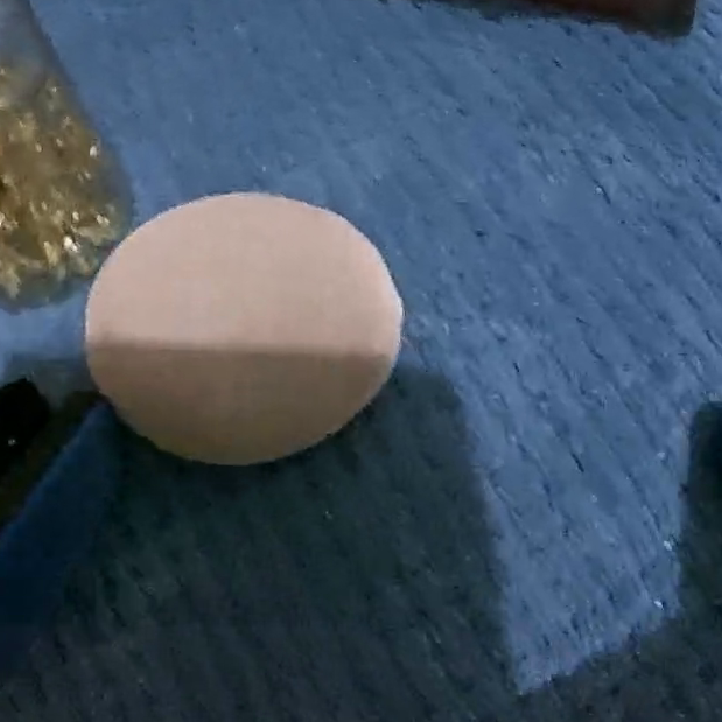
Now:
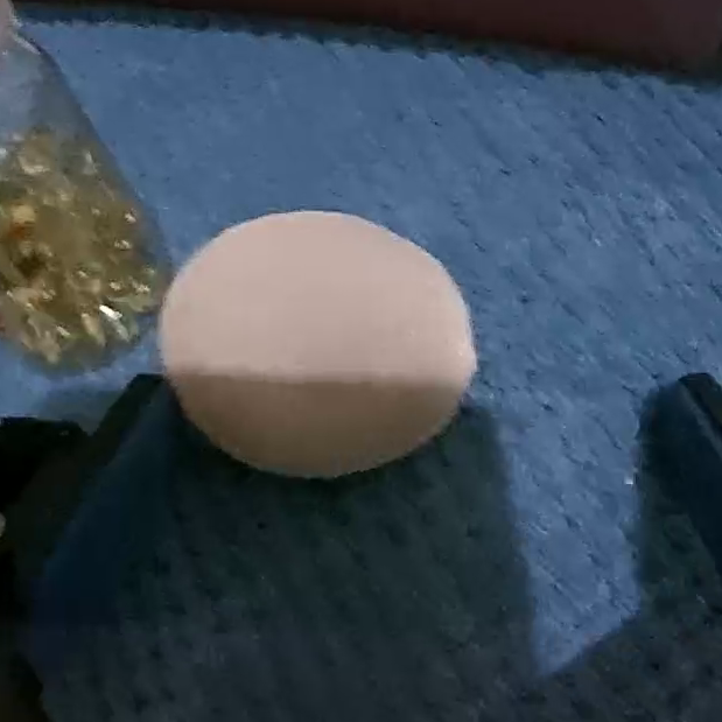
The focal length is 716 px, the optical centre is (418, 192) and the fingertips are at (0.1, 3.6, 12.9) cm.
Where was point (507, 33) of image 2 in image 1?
out of view
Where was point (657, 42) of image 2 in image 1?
out of view
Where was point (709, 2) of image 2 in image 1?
out of view
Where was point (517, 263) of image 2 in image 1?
[472, 197]
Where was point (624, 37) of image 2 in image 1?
out of view
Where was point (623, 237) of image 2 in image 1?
[578, 175]
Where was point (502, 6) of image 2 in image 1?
out of view
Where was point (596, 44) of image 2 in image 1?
out of view
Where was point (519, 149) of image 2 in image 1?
[476, 90]
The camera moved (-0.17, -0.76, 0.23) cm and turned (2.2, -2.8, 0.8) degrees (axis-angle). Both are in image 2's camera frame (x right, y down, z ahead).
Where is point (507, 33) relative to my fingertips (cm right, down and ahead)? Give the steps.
Same point in image 1: out of view, so can't triangulate
Depth by eye ~ 16.7 cm
Right of the camera = (x - centre x) * depth / focal length = (507 - 418) * 16.7 / 716 = 2.1 cm
Down from the camera = (y - centre y) * depth / focal length = (33 - 192) * 16.7 / 716 = -3.7 cm
From the fingertips = (right, down, depth) - fingertips = (2.1, -3.7, 16.7) - (0.1, 3.6, 12.9) = (2.0, -7.3, 3.8) cm
Between the fingers? no
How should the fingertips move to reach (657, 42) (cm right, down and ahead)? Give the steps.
Same point in image 1: out of view, so can't triangulate
Depth by eye ~ 15.3 cm
Right of the camera ~ 5.4 cm
Down from the camera ~ -3.4 cm
From the fingertips = (right, down, depth) - fingertips = (5.4, -3.4, 15.3) - (0.1, 3.6, 12.9) = (5.3, -7.0, 2.4) cm
Between the fingers? no
